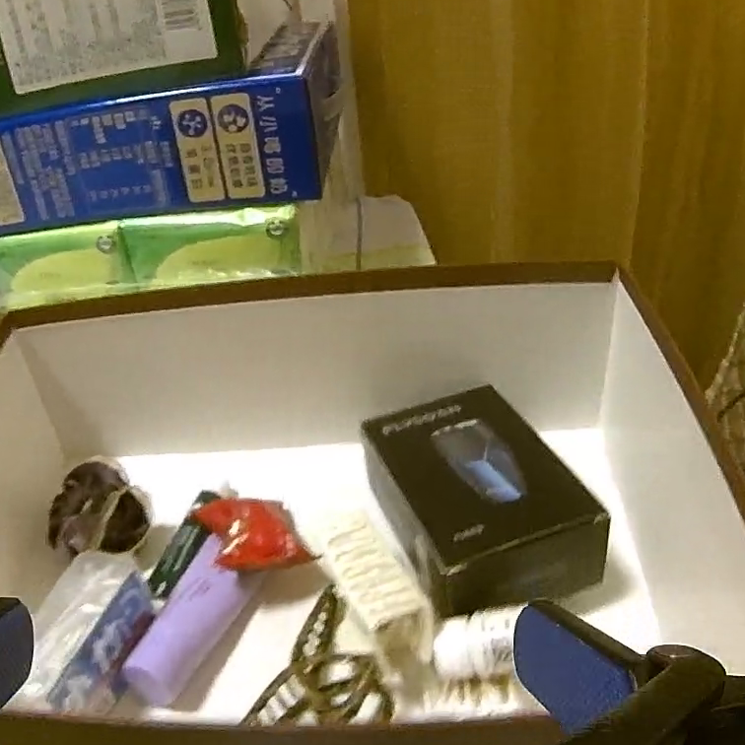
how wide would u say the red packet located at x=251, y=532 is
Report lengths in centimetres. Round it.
4 cm
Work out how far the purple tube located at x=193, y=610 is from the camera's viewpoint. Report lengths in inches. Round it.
13 in
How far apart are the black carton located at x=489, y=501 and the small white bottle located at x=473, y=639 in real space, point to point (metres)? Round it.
0.07 m
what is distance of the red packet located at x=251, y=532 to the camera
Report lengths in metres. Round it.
0.35 m
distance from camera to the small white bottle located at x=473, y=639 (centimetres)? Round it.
28 cm
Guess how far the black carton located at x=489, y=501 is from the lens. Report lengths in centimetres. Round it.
31 cm
